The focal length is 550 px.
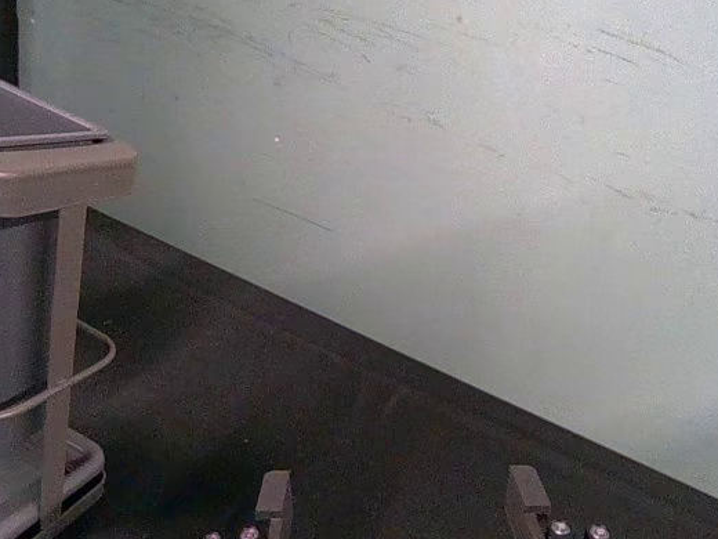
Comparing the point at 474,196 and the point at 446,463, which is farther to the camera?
the point at 474,196

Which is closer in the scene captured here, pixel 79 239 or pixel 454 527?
pixel 79 239

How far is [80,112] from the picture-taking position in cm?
81.4

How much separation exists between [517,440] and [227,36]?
1.985 ft

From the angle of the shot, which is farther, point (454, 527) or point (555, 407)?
point (555, 407)

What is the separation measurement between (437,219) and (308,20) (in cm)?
29.0

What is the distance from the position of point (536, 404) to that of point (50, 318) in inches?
26.81

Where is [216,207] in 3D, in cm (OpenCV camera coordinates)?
(-20.8, -8.9, 79.5)

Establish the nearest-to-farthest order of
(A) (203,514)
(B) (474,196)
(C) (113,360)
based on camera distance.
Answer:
(A) (203,514) < (C) (113,360) < (B) (474,196)

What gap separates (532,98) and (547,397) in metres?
0.388

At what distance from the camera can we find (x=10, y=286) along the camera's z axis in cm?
16.6

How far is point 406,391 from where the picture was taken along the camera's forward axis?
38.9 centimetres

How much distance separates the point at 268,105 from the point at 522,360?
476mm

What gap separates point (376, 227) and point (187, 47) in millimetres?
348

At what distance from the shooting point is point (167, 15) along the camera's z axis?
28.55 inches

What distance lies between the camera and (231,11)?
2.288 ft

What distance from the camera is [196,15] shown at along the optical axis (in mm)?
714

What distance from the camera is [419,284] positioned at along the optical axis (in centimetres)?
73.3

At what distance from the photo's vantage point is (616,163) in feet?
2.019

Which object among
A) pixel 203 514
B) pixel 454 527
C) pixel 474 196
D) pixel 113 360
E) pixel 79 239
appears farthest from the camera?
pixel 474 196

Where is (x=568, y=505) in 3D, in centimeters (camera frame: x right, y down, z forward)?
(13.1, 14.8, 33.4)

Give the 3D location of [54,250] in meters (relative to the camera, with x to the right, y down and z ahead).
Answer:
(-0.091, -0.006, 0.162)

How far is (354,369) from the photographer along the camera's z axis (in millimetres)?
394
